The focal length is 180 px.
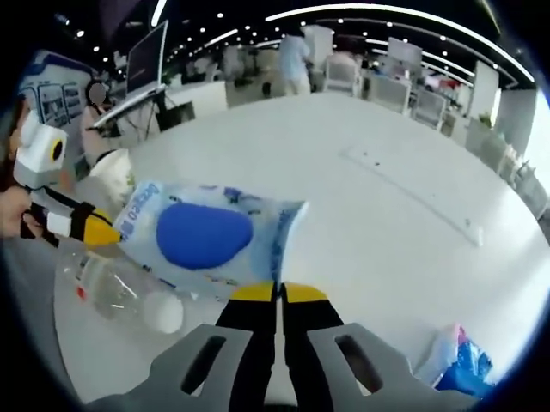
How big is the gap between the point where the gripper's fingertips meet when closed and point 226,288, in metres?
0.056

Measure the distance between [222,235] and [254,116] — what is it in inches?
15.87

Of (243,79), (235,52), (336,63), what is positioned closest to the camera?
(336,63)

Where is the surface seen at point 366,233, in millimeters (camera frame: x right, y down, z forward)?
(93, 33, 175)

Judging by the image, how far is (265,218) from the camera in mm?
183

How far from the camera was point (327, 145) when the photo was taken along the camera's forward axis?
0.321 metres

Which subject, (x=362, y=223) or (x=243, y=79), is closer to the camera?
(x=362, y=223)

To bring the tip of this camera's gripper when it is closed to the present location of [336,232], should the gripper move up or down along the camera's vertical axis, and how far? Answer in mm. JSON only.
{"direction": "up", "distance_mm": 25}

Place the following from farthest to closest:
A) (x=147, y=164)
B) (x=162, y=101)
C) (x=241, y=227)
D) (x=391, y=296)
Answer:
(x=162, y=101) → (x=147, y=164) → (x=241, y=227) → (x=391, y=296)

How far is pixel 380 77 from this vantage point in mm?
1493

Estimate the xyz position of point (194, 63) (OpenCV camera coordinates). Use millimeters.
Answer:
(-2011, -3346, 3091)

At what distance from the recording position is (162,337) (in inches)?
3.82

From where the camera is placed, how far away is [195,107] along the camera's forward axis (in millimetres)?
1541

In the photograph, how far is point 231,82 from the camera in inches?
156.64

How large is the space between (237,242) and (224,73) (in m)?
5.116

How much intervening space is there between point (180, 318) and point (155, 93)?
0.584 metres

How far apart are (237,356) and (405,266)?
171 mm

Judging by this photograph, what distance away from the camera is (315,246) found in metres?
0.167

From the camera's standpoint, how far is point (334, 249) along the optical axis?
0.538 ft

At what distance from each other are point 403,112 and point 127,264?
92.97 inches

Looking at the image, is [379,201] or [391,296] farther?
[379,201]

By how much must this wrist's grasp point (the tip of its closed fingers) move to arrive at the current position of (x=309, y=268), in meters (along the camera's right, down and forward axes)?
(0.016, 0.002, 0.024)

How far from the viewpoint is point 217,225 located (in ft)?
0.574

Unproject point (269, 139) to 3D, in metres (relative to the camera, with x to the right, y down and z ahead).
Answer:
(-0.018, -0.124, 0.343)

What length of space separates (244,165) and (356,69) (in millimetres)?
2575

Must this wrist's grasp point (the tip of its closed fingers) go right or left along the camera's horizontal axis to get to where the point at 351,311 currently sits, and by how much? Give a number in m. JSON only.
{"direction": "right", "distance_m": 0.048}

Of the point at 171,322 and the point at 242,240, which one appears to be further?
the point at 242,240
